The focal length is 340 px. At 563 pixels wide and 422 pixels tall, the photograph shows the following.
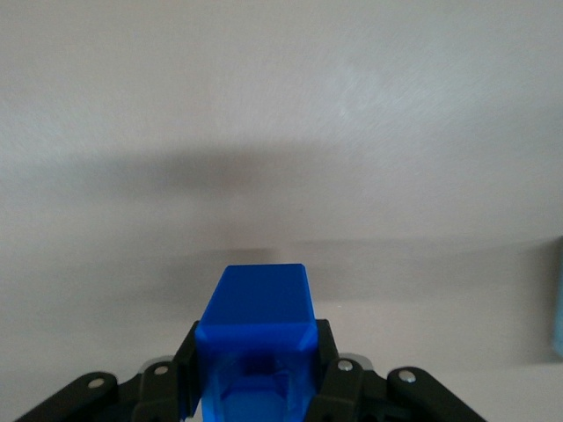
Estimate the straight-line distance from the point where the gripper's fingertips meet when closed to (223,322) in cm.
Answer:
2.9

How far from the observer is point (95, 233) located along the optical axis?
240mm

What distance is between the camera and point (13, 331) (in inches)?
10.15

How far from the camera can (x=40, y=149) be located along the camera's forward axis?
0.23 metres

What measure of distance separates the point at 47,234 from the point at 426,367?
30.0 cm

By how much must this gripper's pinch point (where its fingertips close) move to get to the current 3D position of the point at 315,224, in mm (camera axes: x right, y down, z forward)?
(31, -44, 82)

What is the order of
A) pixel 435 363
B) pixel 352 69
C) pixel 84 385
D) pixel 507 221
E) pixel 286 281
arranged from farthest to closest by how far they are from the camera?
1. pixel 435 363
2. pixel 507 221
3. pixel 352 69
4. pixel 286 281
5. pixel 84 385

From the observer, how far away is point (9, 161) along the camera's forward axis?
229 mm

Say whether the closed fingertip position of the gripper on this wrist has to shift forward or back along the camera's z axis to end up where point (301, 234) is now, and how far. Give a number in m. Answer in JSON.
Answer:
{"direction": "forward", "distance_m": 0.084}

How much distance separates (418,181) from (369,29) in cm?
10.2

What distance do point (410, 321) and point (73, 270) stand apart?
252 mm

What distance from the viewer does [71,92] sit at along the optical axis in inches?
8.62

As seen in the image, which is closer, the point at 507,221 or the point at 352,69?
the point at 352,69

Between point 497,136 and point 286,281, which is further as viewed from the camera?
point 497,136

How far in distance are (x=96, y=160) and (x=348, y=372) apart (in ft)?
0.69

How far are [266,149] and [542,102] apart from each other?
7.17 inches

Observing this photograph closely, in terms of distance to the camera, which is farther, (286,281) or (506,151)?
(506,151)

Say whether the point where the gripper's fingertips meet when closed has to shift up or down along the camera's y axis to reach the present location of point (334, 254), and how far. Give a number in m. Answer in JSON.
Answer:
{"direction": "up", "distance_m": 0.023}

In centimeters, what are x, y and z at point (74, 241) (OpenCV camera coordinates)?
(-15.1, 2.1, 24.1)

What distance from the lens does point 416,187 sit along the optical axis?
23.1cm

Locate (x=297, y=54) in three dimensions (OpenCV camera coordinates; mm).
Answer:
(8, -99, 213)

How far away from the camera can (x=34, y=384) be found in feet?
0.88

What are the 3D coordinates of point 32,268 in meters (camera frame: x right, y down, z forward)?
(-0.185, 0.042, 0.246)

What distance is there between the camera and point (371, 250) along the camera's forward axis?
0.791 ft

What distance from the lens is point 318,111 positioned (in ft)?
0.72

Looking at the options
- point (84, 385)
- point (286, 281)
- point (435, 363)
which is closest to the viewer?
point (84, 385)
